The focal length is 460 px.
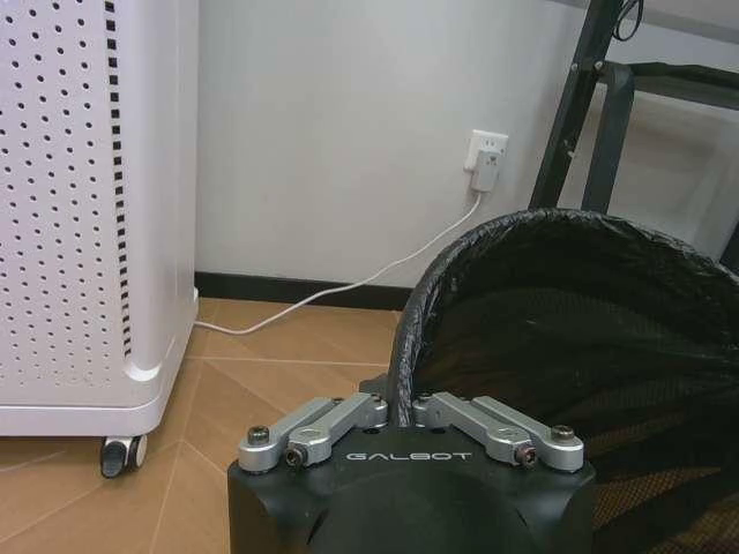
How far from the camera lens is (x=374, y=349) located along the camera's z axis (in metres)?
0.922

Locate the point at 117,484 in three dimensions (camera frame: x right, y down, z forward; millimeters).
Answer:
(-307, 242, 543)

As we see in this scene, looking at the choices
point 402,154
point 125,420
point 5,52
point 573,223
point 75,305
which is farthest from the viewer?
point 402,154

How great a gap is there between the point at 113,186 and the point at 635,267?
43.3 cm

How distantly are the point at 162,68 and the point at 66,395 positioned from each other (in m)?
0.365

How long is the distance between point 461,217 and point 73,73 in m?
0.795

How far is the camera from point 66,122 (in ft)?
1.290

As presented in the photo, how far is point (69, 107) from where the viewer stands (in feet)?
1.275

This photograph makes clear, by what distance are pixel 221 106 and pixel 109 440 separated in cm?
60.9

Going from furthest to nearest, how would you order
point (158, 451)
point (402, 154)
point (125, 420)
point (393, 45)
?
1. point (402, 154)
2. point (393, 45)
3. point (158, 451)
4. point (125, 420)

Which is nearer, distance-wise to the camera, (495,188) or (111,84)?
(111,84)

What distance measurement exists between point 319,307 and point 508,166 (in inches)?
20.73

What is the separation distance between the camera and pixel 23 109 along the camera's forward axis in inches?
15.10

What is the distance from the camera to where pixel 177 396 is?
69.9 centimetres

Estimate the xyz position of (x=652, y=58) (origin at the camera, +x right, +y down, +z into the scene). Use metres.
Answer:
(0.596, -0.479, 0.955)

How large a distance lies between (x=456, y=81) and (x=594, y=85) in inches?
9.99

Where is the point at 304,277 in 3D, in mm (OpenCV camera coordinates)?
(-153, -13, 1027)

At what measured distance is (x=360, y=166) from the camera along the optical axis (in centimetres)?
94.5

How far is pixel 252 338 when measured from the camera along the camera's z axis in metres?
0.883

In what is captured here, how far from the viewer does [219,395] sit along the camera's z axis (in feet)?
2.356

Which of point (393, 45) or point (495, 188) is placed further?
point (495, 188)

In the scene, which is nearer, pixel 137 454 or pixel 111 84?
pixel 111 84

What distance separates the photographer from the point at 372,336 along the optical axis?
96.9 centimetres
